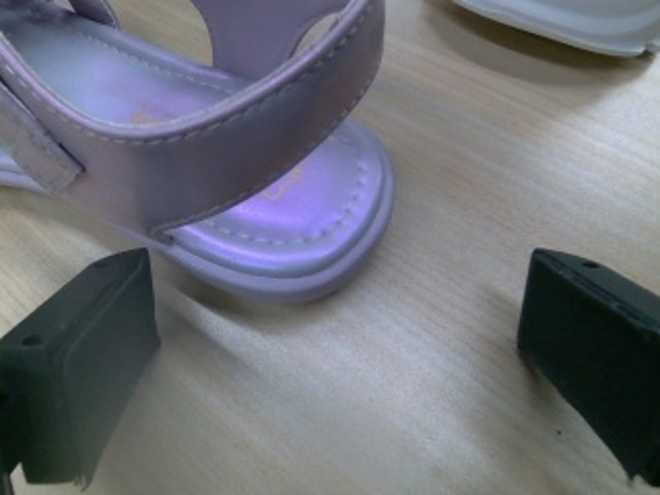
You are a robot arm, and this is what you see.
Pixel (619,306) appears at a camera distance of seven centimetres.
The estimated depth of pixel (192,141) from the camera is six centimetres.
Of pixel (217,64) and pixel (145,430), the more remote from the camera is pixel (217,64).
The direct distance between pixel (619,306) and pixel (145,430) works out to nine centimetres.
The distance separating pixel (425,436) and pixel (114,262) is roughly seven centimetres.
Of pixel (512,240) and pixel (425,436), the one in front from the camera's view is pixel (425,436).
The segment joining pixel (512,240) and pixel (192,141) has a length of nine centimetres.
